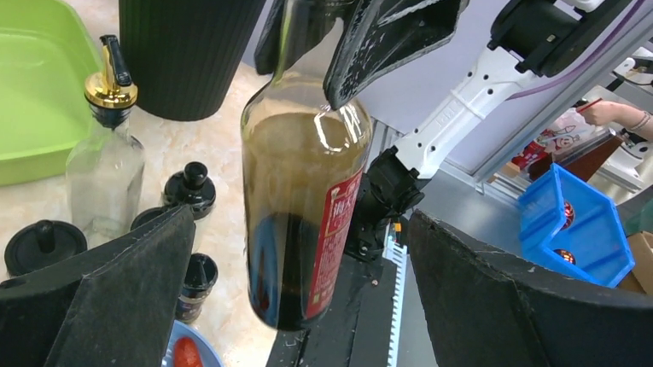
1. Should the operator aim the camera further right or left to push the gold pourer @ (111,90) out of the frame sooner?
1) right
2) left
1
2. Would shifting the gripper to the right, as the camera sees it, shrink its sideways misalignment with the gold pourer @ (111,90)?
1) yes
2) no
2
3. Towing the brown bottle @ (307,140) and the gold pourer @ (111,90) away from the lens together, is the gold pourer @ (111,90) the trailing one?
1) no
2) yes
1
